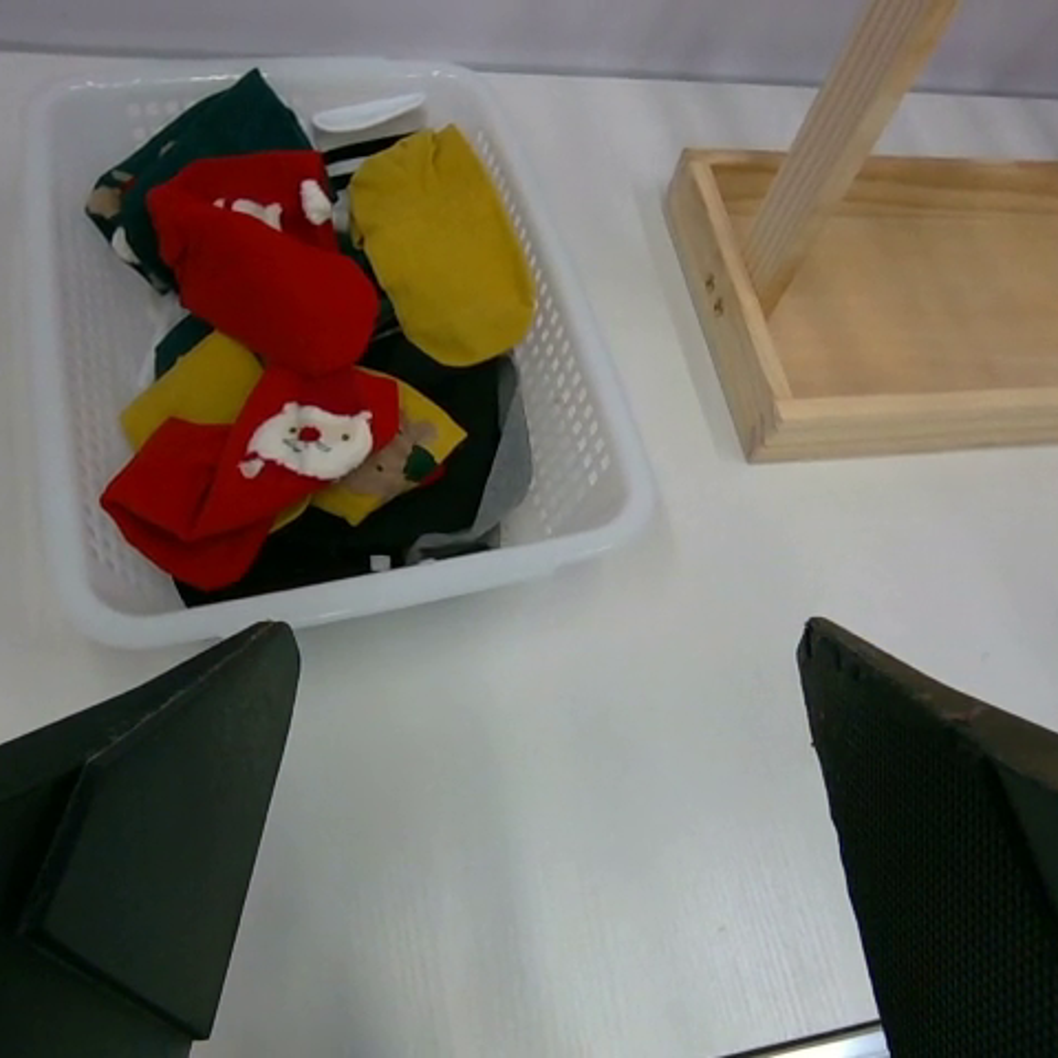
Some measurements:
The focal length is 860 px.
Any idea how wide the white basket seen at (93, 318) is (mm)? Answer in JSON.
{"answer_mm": 266}

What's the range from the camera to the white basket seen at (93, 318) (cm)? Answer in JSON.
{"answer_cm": 44.3}

